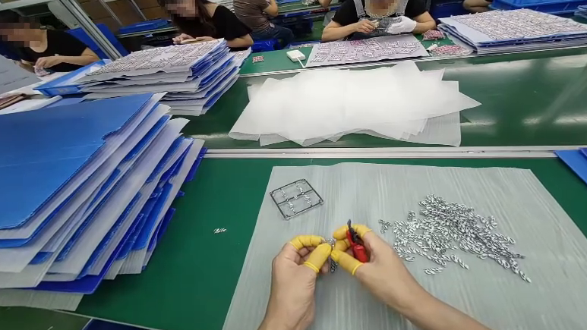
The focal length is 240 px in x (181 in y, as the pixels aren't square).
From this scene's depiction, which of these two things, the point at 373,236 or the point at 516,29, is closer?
the point at 373,236

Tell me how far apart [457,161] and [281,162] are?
0.39 meters

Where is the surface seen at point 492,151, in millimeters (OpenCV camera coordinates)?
(439, -44, 516)

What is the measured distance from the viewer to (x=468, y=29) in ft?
2.89

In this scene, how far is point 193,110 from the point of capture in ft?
2.82

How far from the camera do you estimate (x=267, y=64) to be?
113.2 cm

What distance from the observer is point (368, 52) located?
3.117 feet

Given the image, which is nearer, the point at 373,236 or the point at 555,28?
the point at 373,236

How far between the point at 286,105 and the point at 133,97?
0.41m

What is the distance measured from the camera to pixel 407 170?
514 millimetres

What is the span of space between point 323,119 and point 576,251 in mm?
547

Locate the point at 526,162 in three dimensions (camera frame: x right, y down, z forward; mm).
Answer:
(476, -11, 482)

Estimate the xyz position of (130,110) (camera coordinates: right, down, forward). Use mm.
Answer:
(-314, -140, 439)

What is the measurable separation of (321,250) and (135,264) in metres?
0.33

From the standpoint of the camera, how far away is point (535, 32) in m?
0.77

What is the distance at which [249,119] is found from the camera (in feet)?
2.33

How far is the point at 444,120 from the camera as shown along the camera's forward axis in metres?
0.60

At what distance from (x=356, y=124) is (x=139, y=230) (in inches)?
22.20

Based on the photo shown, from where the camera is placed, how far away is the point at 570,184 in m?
0.44

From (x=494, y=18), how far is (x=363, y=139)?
3.730 ft
